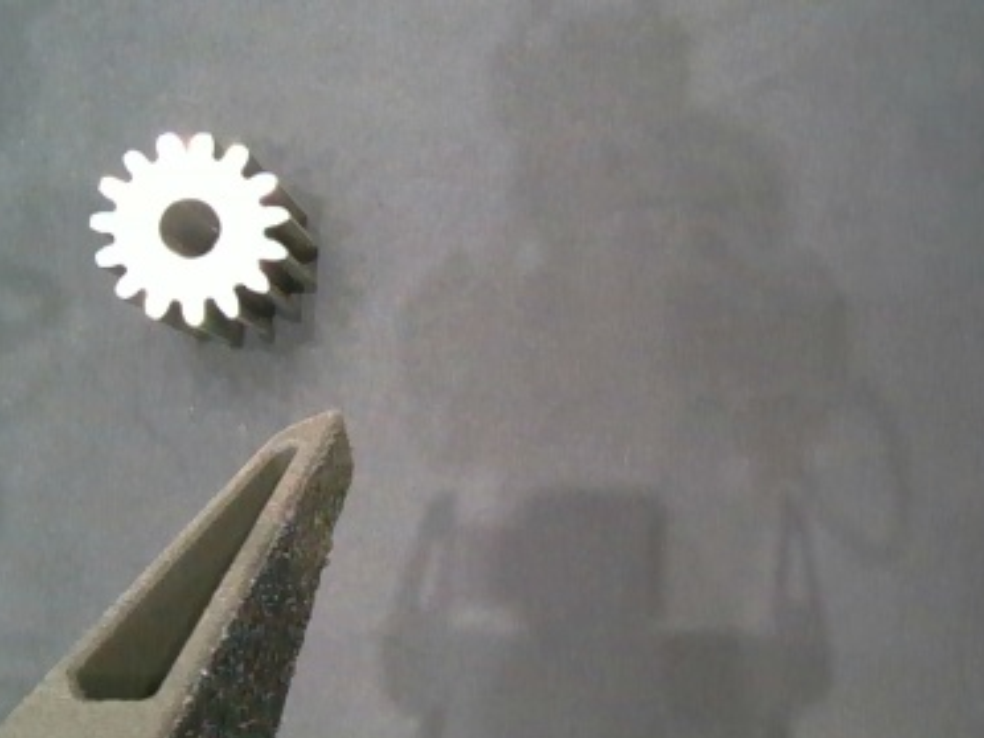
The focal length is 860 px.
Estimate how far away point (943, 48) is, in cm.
27.2
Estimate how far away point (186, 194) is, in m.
0.224
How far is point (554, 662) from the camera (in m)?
0.256
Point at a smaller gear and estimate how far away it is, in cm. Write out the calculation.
Pixel: (210, 255)
Edge pixels: (140, 302), (269, 173)
Apparent size = sqrt((269 - 140)^2 + (302 - 173)^2) = 182 px
Actual size: about 4.8 cm
Distance = focal length * actual size / apparent size = 860 * 4.8 / 182 = 22.7 cm
